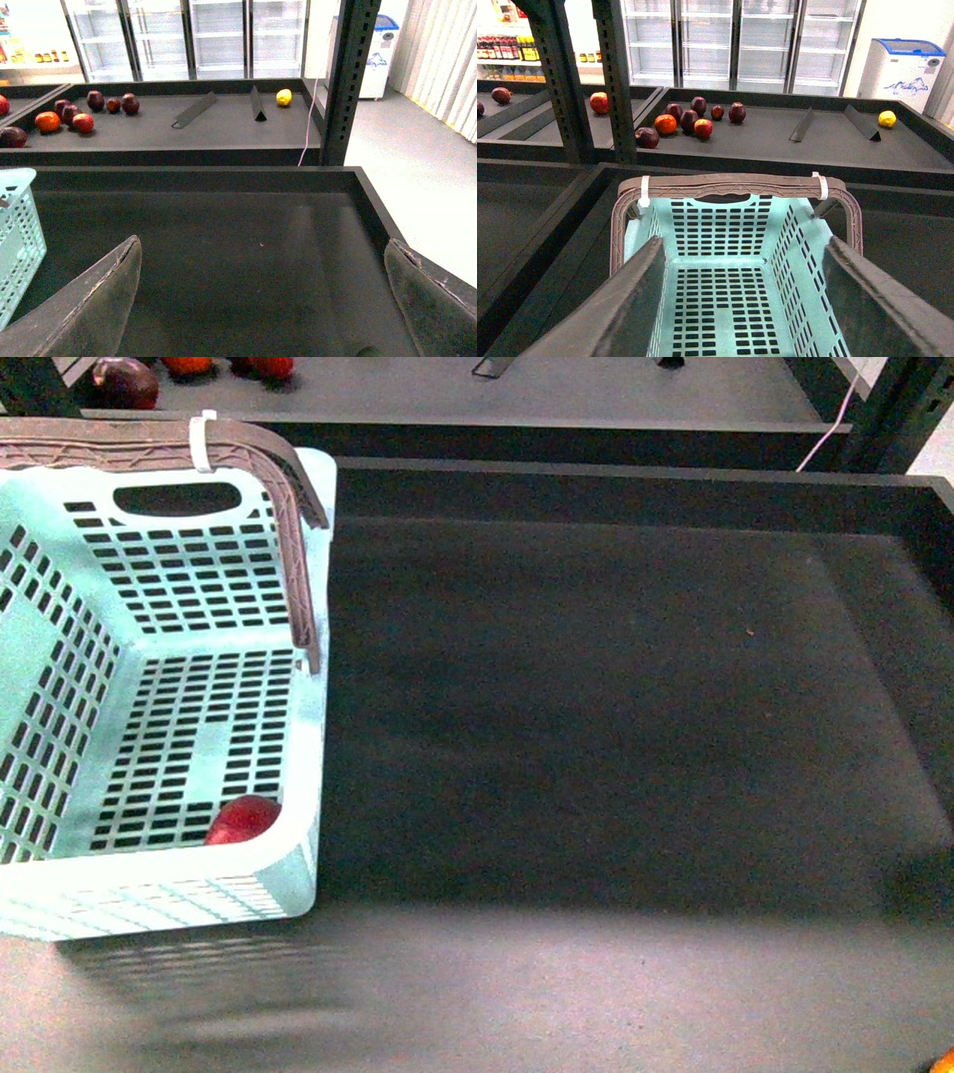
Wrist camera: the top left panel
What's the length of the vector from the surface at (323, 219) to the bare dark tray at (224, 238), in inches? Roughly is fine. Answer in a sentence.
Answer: The segment joining the surface at (323, 219) and the bare dark tray at (224, 238) has a length of 10 in.
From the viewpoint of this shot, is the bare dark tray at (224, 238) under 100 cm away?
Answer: Yes
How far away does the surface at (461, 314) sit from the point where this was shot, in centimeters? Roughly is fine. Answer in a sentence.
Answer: In this image, the depth of the surface at (461, 314) is roughly 7 cm.
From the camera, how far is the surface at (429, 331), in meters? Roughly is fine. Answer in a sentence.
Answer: In this image, the depth of the surface at (429, 331) is roughly 0.08 m.
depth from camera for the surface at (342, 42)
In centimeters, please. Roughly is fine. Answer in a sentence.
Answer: The distance from the camera to the surface at (342, 42) is 65 cm.
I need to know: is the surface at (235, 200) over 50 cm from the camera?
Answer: Yes
